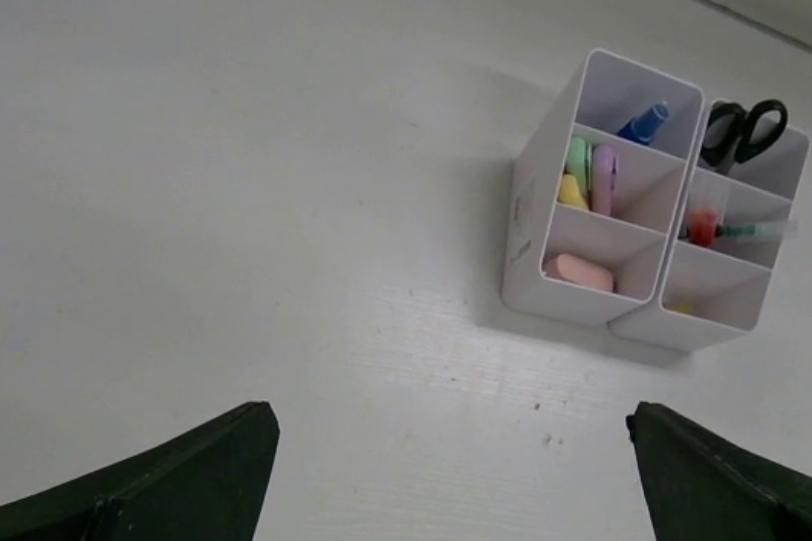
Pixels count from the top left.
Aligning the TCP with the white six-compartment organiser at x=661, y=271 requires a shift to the right.
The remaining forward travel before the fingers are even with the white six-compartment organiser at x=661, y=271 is 24 centimeters.
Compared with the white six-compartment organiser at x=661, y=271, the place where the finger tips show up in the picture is lower.
